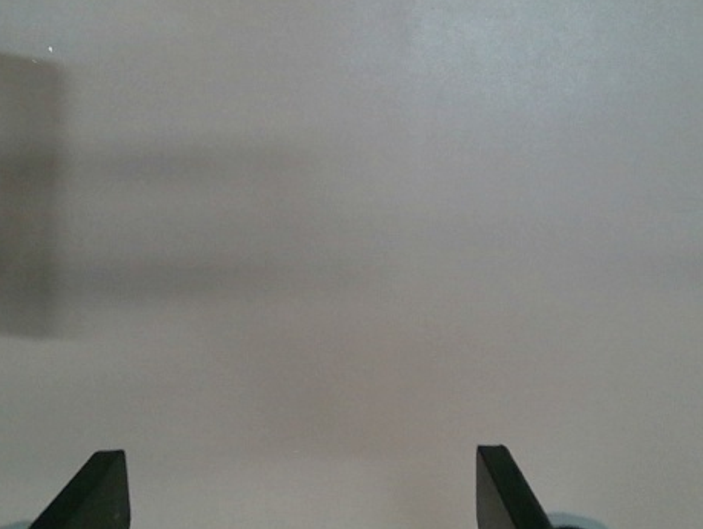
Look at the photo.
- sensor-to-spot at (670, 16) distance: 47.5 cm
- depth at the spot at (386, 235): 52.5 cm
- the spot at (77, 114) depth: 49.1 cm
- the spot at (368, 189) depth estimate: 51.3 cm
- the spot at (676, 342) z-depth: 55.7 cm
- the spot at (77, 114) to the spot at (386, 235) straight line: 28.4 cm
